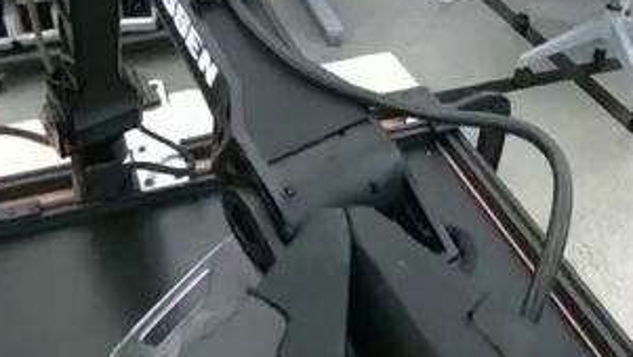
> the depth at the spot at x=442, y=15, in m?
Close to 2.52 meters.
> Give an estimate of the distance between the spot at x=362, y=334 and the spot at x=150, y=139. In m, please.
Around 0.66 meters, point to point.
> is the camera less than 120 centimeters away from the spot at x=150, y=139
yes
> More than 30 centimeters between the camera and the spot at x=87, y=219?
yes
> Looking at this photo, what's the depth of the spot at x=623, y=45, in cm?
Around 218 centimeters.
